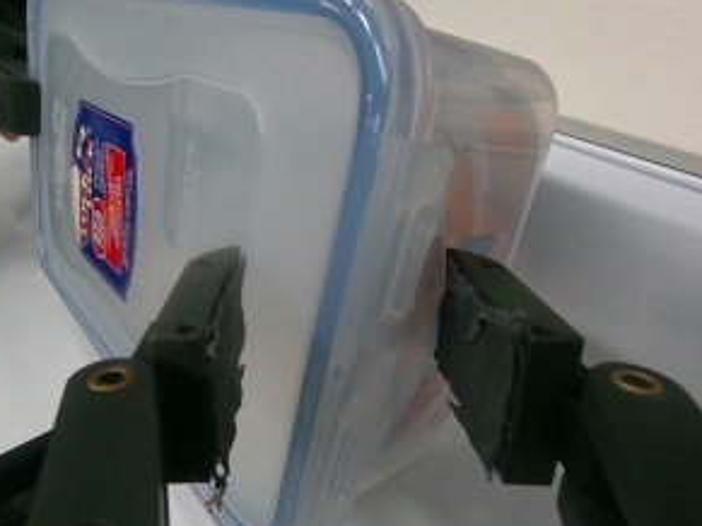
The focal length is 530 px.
Of point (553,276) and point (375,418), the shallower in depth is point (375,418).
Of point (150,8) and point (68,63), the shallower in depth is point (150,8).
Of point (348,20) and point (481,486), the shallower in depth is point (348,20).
Point (469,341) lies at roughly 0.090 m from the camera.
